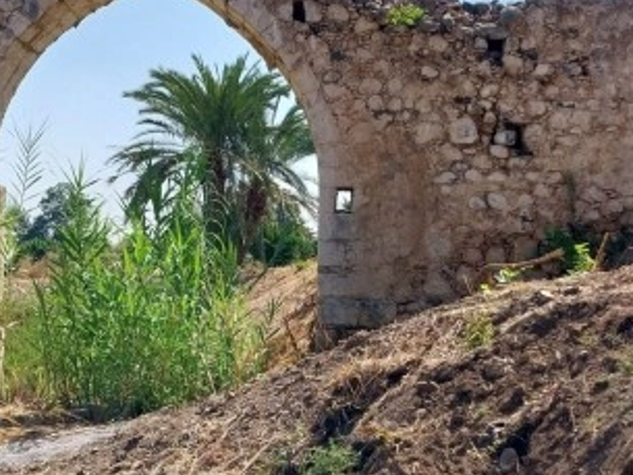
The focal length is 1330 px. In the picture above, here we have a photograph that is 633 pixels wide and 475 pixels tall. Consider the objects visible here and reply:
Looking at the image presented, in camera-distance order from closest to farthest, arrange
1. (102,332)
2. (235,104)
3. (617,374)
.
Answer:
(617,374), (102,332), (235,104)

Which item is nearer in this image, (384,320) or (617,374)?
(617,374)

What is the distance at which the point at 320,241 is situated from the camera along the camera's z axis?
386 inches

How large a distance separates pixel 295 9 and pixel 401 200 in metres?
1.62

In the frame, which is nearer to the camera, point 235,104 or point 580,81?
point 580,81

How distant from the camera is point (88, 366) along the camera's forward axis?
8.62 meters

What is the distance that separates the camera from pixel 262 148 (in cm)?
1887

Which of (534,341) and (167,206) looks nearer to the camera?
(534,341)

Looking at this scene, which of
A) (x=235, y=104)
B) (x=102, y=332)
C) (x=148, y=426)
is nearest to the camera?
(x=148, y=426)

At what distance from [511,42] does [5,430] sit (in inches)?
179

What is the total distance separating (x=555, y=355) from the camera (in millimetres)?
5319

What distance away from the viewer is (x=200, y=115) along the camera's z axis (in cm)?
1883

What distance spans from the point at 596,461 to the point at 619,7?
5992mm

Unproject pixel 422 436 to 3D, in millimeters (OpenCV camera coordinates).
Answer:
(407, 764, 5079)

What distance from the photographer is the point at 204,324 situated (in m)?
8.55

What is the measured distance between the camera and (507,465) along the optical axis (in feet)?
15.4

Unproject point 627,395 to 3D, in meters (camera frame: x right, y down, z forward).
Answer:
(1.11, 0.56, 4.69)

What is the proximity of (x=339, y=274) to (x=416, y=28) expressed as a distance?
1908mm

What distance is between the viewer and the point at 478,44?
9725 millimetres

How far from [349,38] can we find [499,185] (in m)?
1.55

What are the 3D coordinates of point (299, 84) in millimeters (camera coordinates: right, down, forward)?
(-121, -1132, 9764)

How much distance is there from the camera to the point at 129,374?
847 cm

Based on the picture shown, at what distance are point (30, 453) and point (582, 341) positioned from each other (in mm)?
3139
